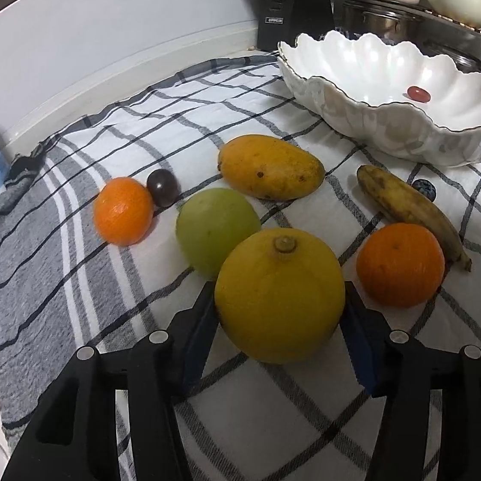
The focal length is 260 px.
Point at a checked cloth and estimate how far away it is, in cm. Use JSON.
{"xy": [253, 422], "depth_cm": 9.9}
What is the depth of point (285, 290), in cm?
8.2
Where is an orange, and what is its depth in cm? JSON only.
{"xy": [123, 208], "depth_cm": 14.6}
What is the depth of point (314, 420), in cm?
9.9
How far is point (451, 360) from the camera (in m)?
0.061
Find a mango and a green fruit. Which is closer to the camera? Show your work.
Mango: at (263, 167), depth ≈ 16.7 cm
Green fruit: at (218, 217), depth ≈ 12.9 cm
Comparison: 12.9 < 16.7
Closer to the camera: green fruit
